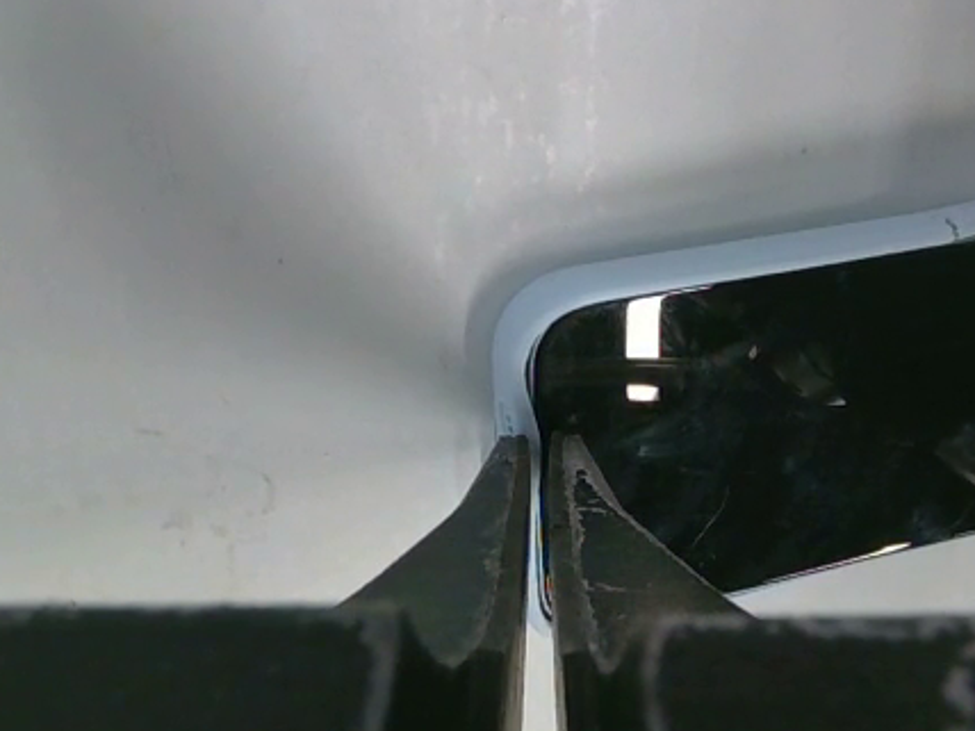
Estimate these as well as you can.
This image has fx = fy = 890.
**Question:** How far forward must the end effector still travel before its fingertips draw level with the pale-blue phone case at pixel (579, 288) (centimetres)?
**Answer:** I'd say 1.7 centimeters.

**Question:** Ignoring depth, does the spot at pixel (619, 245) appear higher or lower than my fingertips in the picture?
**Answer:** In the picture, the spot at pixel (619, 245) appears higher than the fingertips.

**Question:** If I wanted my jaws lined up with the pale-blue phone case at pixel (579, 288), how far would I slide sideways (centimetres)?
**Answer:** 0.6 centimeters to the right, approximately.

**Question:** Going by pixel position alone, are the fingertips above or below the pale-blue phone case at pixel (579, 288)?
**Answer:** The fingertips appear below the pale-blue phone case at pixel (579, 288) in the camera image.

